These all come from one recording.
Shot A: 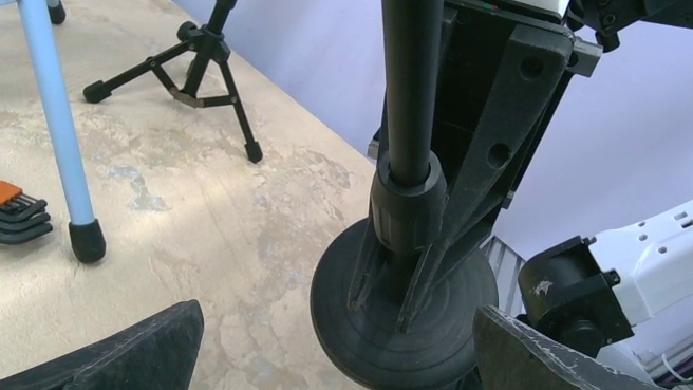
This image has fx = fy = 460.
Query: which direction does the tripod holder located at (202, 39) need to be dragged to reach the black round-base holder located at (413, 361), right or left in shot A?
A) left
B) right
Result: B) right
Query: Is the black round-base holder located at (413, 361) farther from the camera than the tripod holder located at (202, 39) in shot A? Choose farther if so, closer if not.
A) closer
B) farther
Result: A) closer
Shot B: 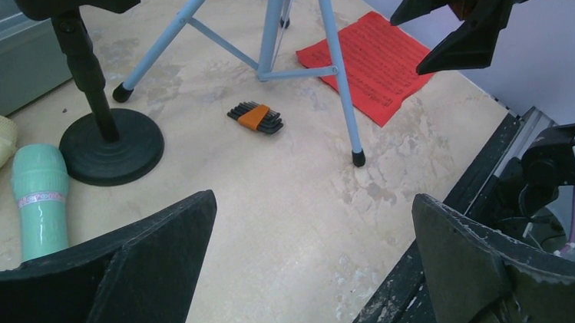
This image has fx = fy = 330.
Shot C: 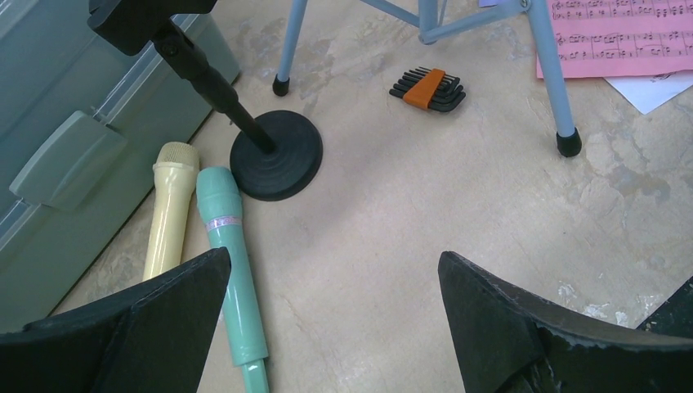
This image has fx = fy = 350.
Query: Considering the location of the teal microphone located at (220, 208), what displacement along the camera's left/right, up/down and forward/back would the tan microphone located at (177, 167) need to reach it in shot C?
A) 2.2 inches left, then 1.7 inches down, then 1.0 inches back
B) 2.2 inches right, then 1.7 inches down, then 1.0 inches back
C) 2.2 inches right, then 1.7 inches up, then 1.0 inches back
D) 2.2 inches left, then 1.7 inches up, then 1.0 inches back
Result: B) 2.2 inches right, then 1.7 inches down, then 1.0 inches back
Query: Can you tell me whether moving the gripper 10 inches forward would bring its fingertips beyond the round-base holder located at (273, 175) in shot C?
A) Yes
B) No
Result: A) Yes
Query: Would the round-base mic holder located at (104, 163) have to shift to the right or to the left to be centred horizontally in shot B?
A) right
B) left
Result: A) right
